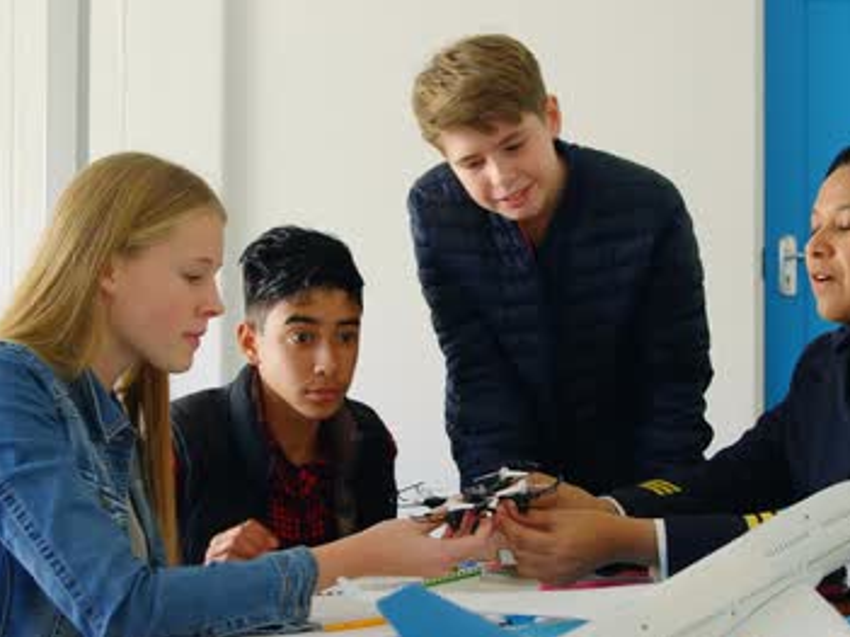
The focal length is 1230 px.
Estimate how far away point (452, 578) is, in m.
1.82
